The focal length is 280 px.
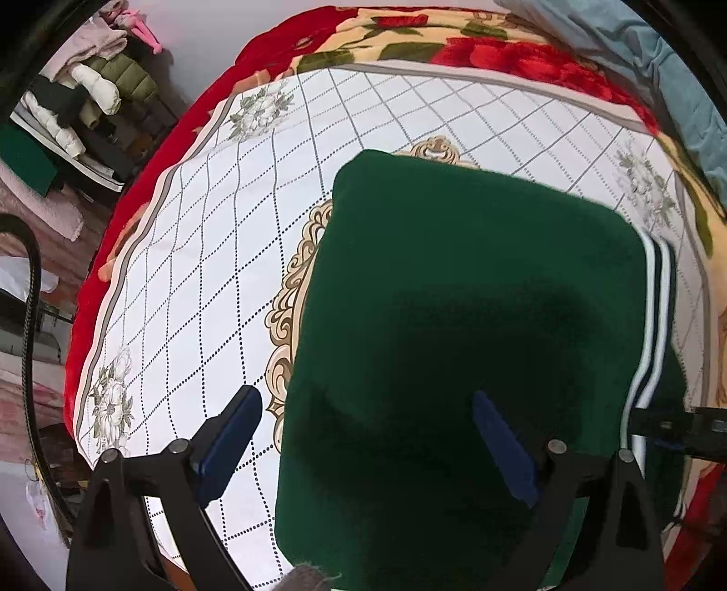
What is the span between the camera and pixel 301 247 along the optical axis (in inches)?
9.62

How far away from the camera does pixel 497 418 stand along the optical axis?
0.084m

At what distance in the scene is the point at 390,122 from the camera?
28.4cm

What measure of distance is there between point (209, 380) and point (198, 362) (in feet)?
0.075

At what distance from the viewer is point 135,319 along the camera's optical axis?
26.7 centimetres

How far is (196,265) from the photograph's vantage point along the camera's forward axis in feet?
0.864

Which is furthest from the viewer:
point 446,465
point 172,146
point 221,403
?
point 172,146

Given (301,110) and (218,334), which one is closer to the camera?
(218,334)

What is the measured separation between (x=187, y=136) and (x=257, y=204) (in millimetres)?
319

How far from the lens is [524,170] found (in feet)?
0.756

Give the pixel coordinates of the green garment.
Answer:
(455, 318)

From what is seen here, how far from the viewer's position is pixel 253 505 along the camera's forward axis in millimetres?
176

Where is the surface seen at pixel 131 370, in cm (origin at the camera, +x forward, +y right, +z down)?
(24.4, -28.4, 7.6)

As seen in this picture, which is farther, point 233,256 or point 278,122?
point 278,122

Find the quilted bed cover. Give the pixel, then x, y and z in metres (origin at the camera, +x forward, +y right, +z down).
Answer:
[191, 282], at (0.257, -0.186, -0.027)

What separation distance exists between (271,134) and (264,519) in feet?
1.446

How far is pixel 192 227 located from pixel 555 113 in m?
0.509

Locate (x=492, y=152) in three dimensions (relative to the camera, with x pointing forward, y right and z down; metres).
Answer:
(0.244, 0.138, -0.167)

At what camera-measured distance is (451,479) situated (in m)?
0.097
